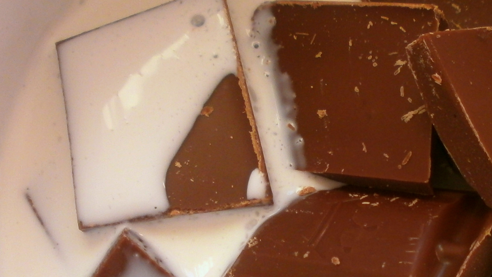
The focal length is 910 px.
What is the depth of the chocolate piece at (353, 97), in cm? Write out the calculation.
Edges: (356, 3), (356, 185)
Real span ≈ 3.7 cm
Span in pixels = 185 − 3 = 182 px
Depth = focal length × real span / span in pixels = 910 × 3.7 / 182 = 18.5 cm
